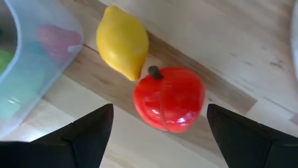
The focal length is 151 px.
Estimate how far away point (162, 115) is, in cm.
11.5
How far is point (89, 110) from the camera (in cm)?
17.8
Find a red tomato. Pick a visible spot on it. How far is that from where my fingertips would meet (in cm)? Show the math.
Where the fingertips would meet: at (164, 112), depth ~ 11.0 cm
Red tomato: at (168, 99), depth ~ 11.2 cm
Forward = object depth - fingertip depth = 11.2 - 11.0 = 0.2 cm
Right of the fingertips ~ 0.4 cm
Down from the fingertips ~ -0.9 cm
Distance = sqrt(forward**2 + right**2 + down**2) = sqrt(0.2**2 + 0.4**2 + (-0.9)**2) = 1.0 cm
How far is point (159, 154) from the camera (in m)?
0.181
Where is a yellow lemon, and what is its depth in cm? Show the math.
Position in the image: (123, 42)
Edges: (97, 28), (147, 57)
Apparent size = sqrt((147 - 97)**2 + (57 - 28)**2) = 58 px
Real size ~ 4.5 cm
Depth = focal length * real size / apparent size = 151 * 4.5 / 58 = 11.7 cm
